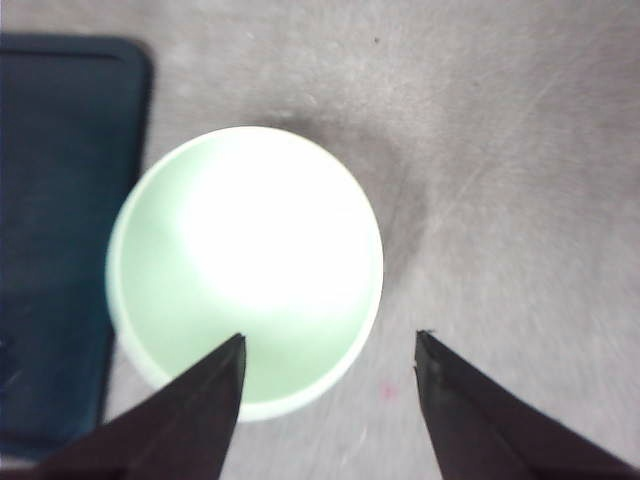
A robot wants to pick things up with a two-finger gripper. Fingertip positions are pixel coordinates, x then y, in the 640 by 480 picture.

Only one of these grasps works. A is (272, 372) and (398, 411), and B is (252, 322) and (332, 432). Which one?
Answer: B

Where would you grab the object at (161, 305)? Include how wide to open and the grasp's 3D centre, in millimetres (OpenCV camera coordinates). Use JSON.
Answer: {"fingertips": [[305, 280], [402, 309]], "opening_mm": 53, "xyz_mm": [13, 30, 237]}

